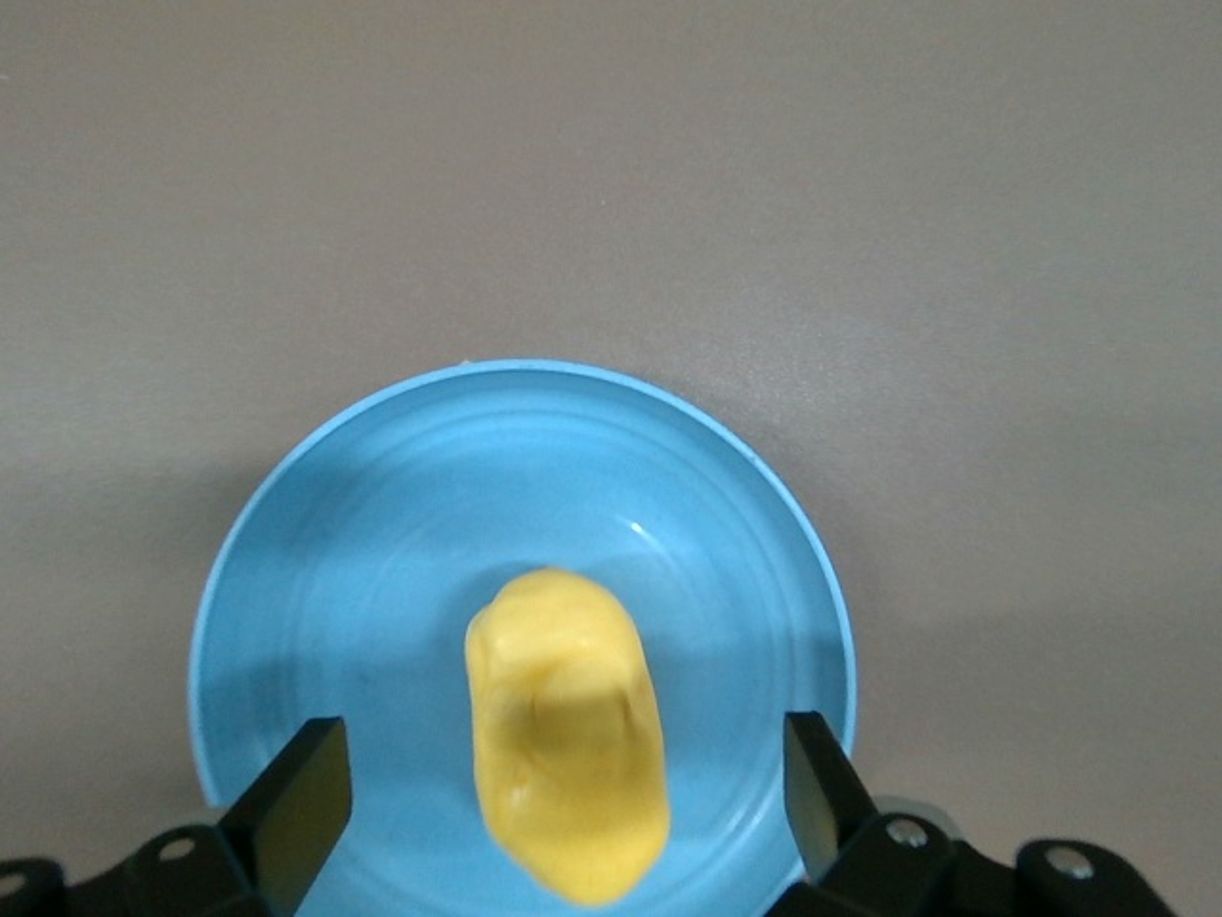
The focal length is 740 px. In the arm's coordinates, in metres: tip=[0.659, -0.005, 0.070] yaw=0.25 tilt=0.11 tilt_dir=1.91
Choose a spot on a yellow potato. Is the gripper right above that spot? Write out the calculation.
Yellow potato: pixel (568, 755)
Going straight down, the gripper lands at: (572, 698)
Offset right in the picture ≈ -0.002 m
Offset up in the picture ≈ -0.014 m
Picture right, in the arm's axes = (cos(yaw), sin(yaw)) = (cos(0.25), sin(0.25)) = (0.969, 0.247)
Picture up, in the arm's axes = (-sin(yaw), cos(yaw)) = (-0.247, 0.969)
Move = offset right * picture right + offset up * picture up = -0.002 * (0.969, 0.247) + (-0.014) * (-0.247, 0.969) = (0.002, -0.014) m
Goal = tip + move = (0.659, -0.005) + (0.002, -0.014) = (0.661, -0.019) m
Distance to move = sqrt(0.002^2 + (-0.014)^2) = 0.014 m
Lined up (within 0.02 m)? 0.014 < 0.02, so yes
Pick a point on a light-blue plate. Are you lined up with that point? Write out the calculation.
Light-blue plate: pixel (344, 554)
Going straight down, the gripper lands at: (572, 698)
Offset right in the picture ≈ -0.074 m
Offset up in the picture ≈ 0.031 m
Picture right, in the arm's axes = (cos(yaw), sin(yaw)) = (cos(0.25), sin(0.25)) = (0.969, 0.247)
Picture up, in the arm's axes = (-sin(yaw), cos(yaw)) = (-0.247, 0.969)
Move = offset right * picture right + offset up * picture up = -0.074 * (0.969, 0.247) + 0.031 * (-0.247, 0.969) = (-0.079, 0.012) m
Goal = tip + move = (0.659, -0.005) + (-0.079, 0.012) = (0.580, 0.007) m
Distance to move = sqrt((-0.079)^2 + 0.012^2) = 0.080 m
Lined up (within 0.02 m)? 0.080 >= 0.02, so no
